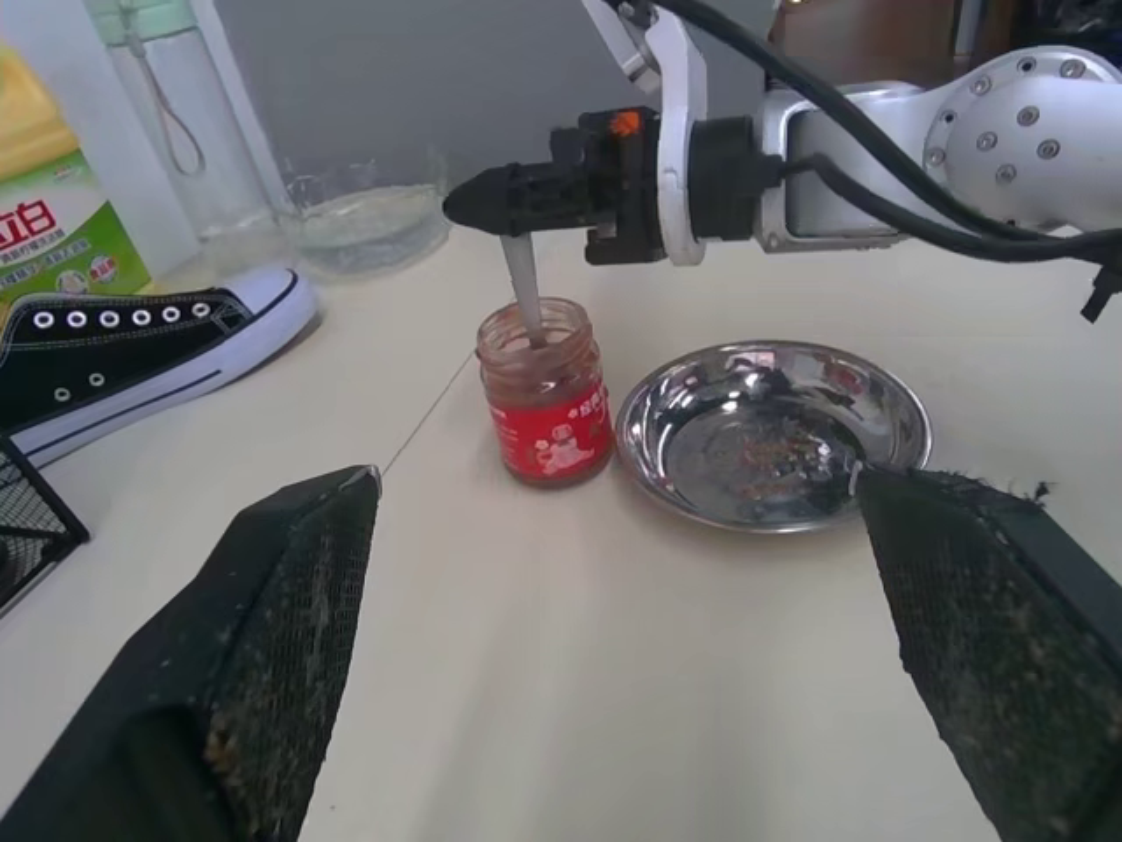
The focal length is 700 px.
Q1. How far does the camera sit from the spoon?
A1. 32.2 cm

Q2. Determine whether the jam jar is wider than 3 cm. (yes/no)
A2. yes

Q3. Okay, and how long is the jam jar?
A3. 8.1 cm

Q4. Can you measure the jam jar to the spoon?
A4. 4.8 cm

